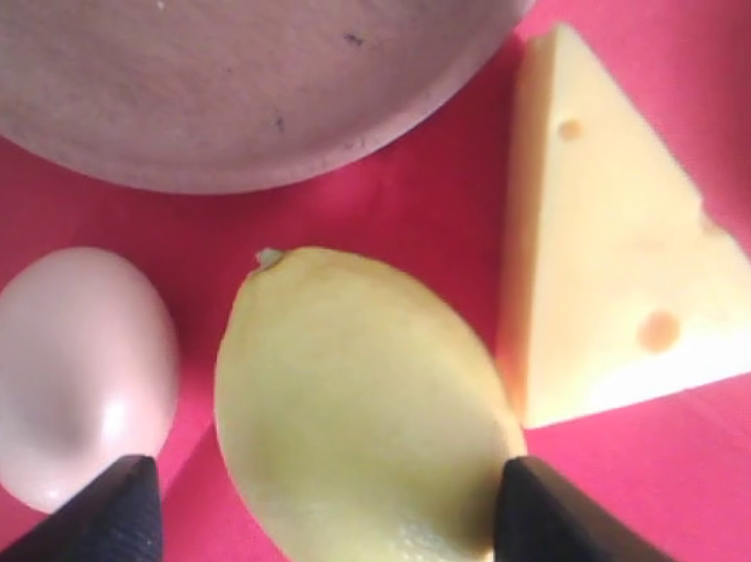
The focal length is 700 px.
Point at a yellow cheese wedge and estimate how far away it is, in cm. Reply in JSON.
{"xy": [635, 303], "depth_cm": 12.3}
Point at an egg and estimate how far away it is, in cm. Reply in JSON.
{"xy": [75, 353], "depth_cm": 13.6}
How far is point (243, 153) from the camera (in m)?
0.142
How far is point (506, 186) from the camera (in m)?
0.146
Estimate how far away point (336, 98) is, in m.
0.139
